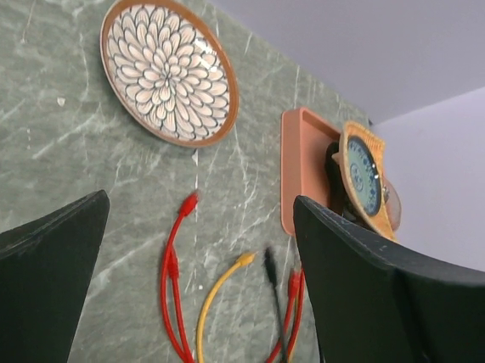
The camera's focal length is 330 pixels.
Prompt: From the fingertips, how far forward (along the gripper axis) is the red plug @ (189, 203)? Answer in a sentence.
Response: The remaining forward travel before the fingers are even with the red plug @ (189, 203) is 13.4 cm.

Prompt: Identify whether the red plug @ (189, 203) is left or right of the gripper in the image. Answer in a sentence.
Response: Measured against the claw, the red plug @ (189, 203) lies left.

